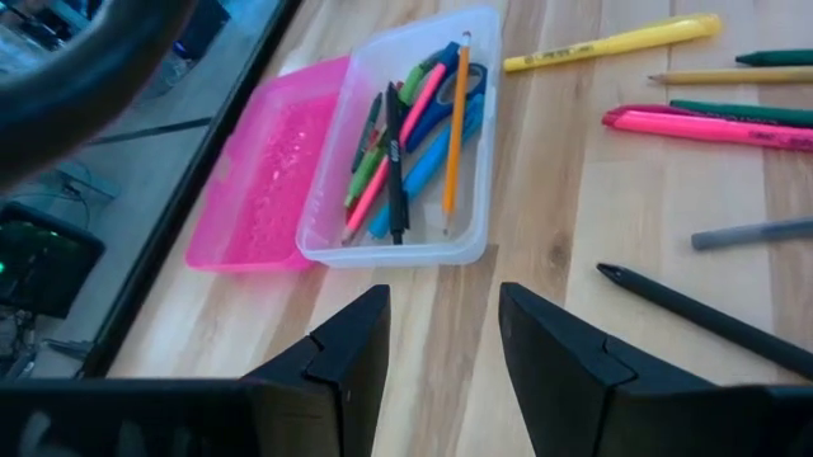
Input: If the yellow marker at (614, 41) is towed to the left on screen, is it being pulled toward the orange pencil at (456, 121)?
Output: Yes
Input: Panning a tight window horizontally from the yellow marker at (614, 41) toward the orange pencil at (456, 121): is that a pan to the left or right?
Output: Left
